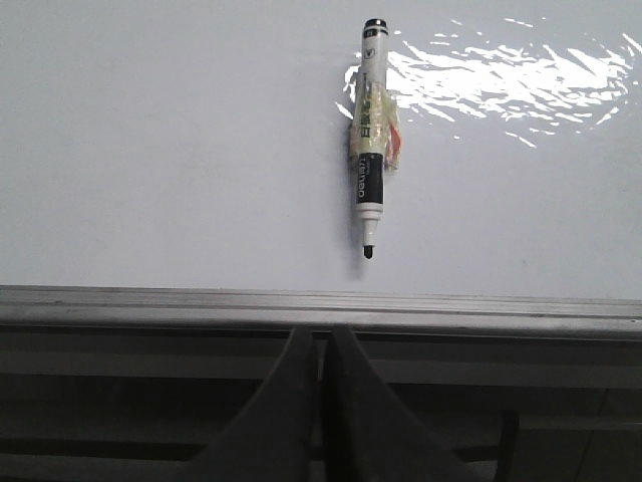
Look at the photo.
Q1. How much must you move, and which ways, to put your fingers on the black marker at (371, 130) (inches)? Roughly is fine.
A1. right 1 inch, up 1 inch and forward 7 inches

Q2. would 4.1 inches of forward travel leave the gripper short of the whiteboard at (150, 151)
A2. yes

Q3. To get the tool pointing straight at the whiteboard at (150, 151), which way do I go and by how much (inches)? Roughly is fine.
A3. left 4 inches and up 0 inches

